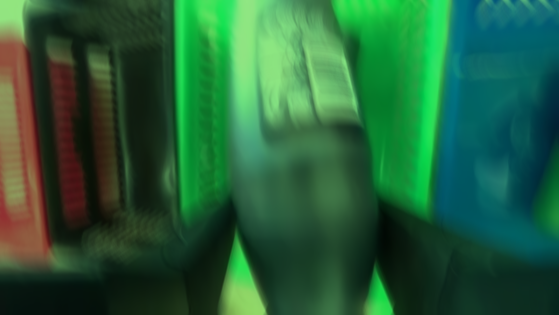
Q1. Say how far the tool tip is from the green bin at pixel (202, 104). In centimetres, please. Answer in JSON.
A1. {"answer_cm": 8.3}

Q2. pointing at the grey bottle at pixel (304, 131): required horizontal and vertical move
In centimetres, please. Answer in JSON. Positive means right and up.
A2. {"right_cm": -0.4, "up_cm": 3.6}

